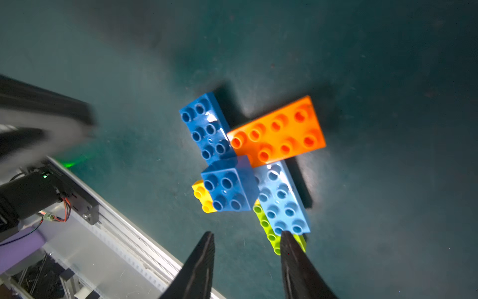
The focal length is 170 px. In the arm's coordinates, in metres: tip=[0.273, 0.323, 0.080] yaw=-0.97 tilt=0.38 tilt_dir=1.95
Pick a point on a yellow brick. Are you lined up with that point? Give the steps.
Yellow brick: at (201, 194)
Where the gripper would land: (258, 201)
Offset right in the image ~ -0.061 m
Offset up in the image ~ -0.019 m (measured in the arm's xy plane; from this camera angle, the point appears above the landing spot)
Image right, in the arm's axes = (cos(yaw), sin(yaw)) = (cos(-0.97), sin(-0.97)) = (0.565, -0.825)
Image up, in the arm's axes = (-sin(yaw), cos(yaw)) = (0.825, 0.565)
Move = offset right * image right + offset up * image up = -0.061 * (0.565, -0.825) + (-0.019) * (0.825, 0.565) = (-0.050, 0.040) m
New position = tip + move = (0.273, 0.323) + (-0.050, 0.040) = (0.223, 0.363) m
Length of the move = sqrt((-0.050)**2 + 0.040**2) = 0.064 m
Lined up (within 0.02 m)? 0.064 >= 0.02, so no
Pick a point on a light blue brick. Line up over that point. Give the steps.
Light blue brick: at (281, 202)
Where the gripper would land: (258, 201)
Offset right in the image ~ 0.015 m
Offset up in the image ~ -0.008 m
Image right, in the arm's axes = (cos(yaw), sin(yaw)) = (cos(-0.97), sin(-0.97)) = (0.565, -0.825)
Image up, in the arm's axes = (-sin(yaw), cos(yaw)) = (0.825, 0.565)
Move = offset right * image right + offset up * image up = 0.015 * (0.565, -0.825) + (-0.008) * (0.825, 0.565) = (0.002, -0.017) m
New position = tip + move = (0.273, 0.323) + (0.002, -0.017) = (0.275, 0.306) m
Length of the move = sqrt(0.002**2 + (-0.017)**2) = 0.017 m
Lined up already (within 0.02 m)? 0.017 < 0.02, so yes
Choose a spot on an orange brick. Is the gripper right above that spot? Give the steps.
Orange brick: at (284, 134)
Where the gripper would land: (258, 201)
Offset right in the image ~ 0.013 m
Offset up in the image ~ 0.048 m
Image right, in the arm's axes = (cos(yaw), sin(yaw)) = (cos(-0.97), sin(-0.97)) = (0.565, -0.825)
Image up, in the arm's axes = (-sin(yaw), cos(yaw)) = (0.825, 0.565)
Move = offset right * image right + offset up * image up = 0.013 * (0.565, -0.825) + 0.048 * (0.825, 0.565) = (0.047, 0.016) m
New position = tip + move = (0.273, 0.323) + (0.047, 0.016) = (0.320, 0.339) m
Length of the move = sqrt(0.047**2 + 0.016**2) = 0.050 m
Lined up (within 0.02 m)? 0.050 >= 0.02, so no
